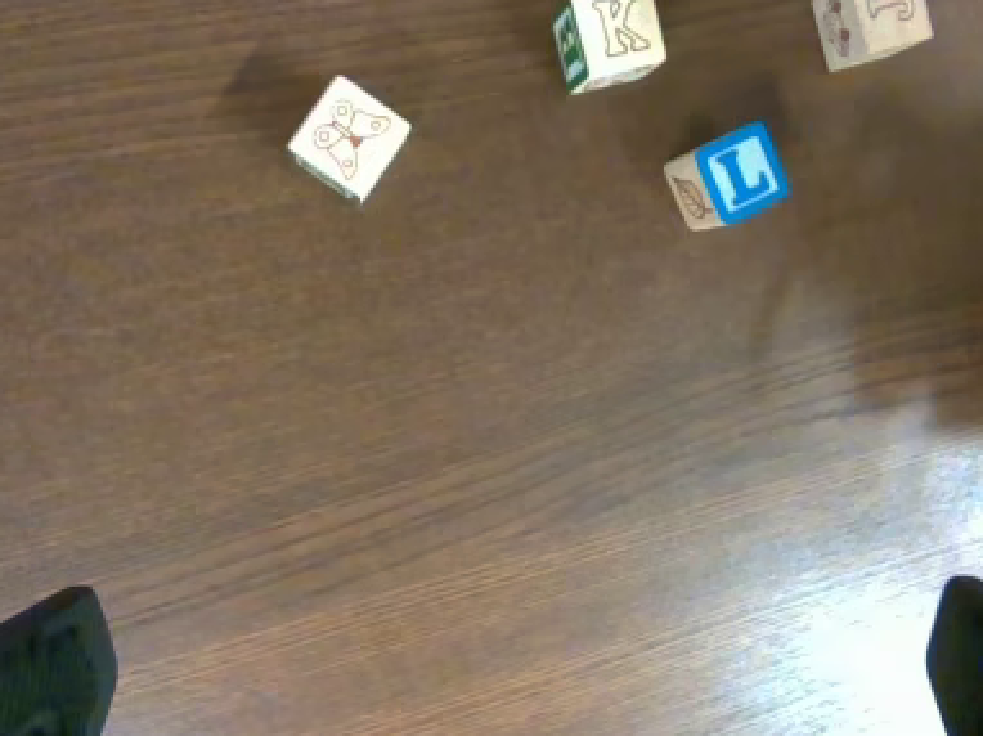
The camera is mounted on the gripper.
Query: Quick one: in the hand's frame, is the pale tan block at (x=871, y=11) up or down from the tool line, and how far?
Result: 43mm up.
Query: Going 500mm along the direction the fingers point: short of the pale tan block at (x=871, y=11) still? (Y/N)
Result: N.
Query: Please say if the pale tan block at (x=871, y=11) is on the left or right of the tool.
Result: right
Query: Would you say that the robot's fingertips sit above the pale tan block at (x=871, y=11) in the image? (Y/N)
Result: N.
